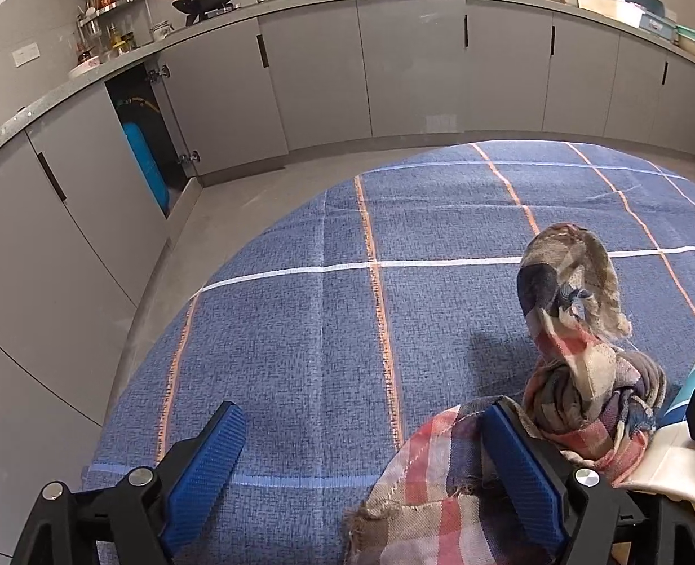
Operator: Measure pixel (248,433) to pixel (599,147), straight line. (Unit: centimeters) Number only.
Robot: 33.5
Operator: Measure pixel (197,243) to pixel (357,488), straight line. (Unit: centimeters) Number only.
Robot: 132.2
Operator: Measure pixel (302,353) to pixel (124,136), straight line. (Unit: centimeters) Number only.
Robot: 117.5
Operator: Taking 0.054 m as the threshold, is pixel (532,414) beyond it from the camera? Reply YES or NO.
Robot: YES.
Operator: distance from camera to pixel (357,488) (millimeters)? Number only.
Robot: 97
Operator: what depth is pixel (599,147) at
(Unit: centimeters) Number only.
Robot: 23.3
